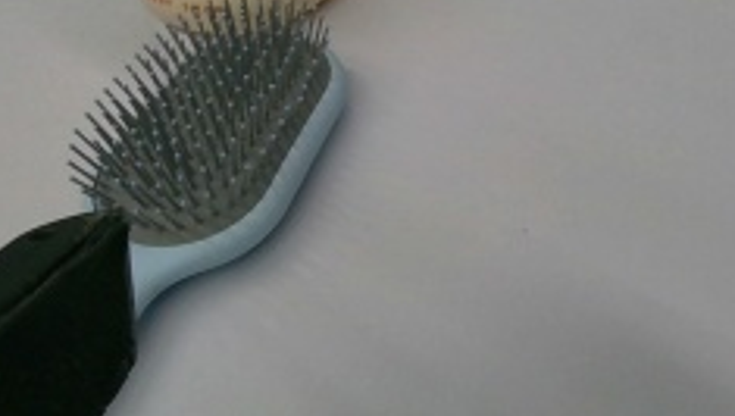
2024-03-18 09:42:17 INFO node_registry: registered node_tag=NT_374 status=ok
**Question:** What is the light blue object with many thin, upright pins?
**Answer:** A hairbrush

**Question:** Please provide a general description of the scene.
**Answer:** A light blue hairbrush with a grey pad and many dark bristles lies on a plain, pale surface. A black object, probably part of the gripper, covers the lower left and hides some of the handle. A tan object is partly visible at the top edge.

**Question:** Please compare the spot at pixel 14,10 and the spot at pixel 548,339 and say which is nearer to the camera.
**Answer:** the spot at pixel 548,339

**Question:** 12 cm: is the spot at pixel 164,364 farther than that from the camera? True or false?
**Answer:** true

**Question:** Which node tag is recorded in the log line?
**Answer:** NT_374

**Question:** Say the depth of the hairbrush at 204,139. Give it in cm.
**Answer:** 22.5 cm

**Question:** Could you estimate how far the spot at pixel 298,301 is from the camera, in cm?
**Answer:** 21.5 cm

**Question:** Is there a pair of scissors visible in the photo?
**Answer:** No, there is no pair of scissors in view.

